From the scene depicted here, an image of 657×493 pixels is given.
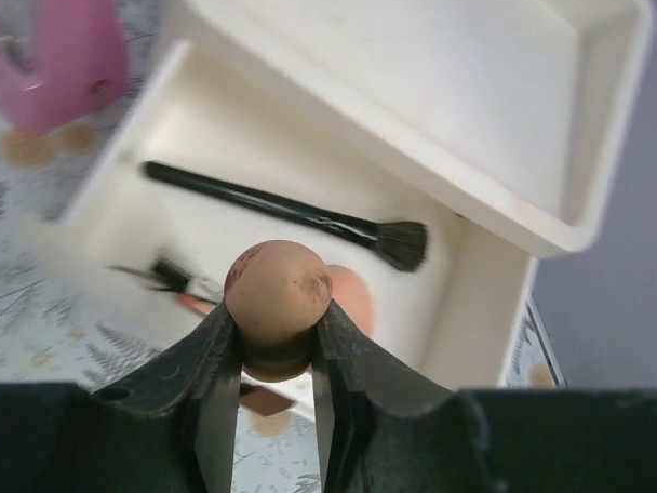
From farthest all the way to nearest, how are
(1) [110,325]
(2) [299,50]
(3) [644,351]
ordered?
1. (3) [644,351]
2. (1) [110,325]
3. (2) [299,50]

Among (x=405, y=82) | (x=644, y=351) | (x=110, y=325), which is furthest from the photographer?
(x=644, y=351)

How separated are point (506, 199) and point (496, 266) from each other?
0.222 feet

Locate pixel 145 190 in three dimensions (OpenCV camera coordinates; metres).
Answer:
(-0.104, -0.031, 0.254)

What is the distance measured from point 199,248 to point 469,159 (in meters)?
0.161

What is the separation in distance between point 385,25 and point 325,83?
67 mm

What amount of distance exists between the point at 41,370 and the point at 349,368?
35.3 centimetres

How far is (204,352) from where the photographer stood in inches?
3.61

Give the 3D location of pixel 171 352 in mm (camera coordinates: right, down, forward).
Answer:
(-32, 21, 91)

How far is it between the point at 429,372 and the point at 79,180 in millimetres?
325

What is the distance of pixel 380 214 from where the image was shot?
0.320 meters

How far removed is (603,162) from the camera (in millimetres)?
300

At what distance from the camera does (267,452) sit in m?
0.418

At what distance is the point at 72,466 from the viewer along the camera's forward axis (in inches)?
1.29

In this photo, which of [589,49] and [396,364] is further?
[589,49]

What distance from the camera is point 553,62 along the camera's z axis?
1.073 ft

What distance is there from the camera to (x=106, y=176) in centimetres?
18.8

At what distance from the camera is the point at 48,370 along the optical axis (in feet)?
1.136

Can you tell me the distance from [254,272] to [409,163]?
148 millimetres

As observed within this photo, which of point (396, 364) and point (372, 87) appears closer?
point (396, 364)

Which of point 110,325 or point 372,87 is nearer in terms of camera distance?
point 372,87

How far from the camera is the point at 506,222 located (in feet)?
0.875

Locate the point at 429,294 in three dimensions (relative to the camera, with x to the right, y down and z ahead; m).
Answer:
(0.071, 0.034, 0.336)
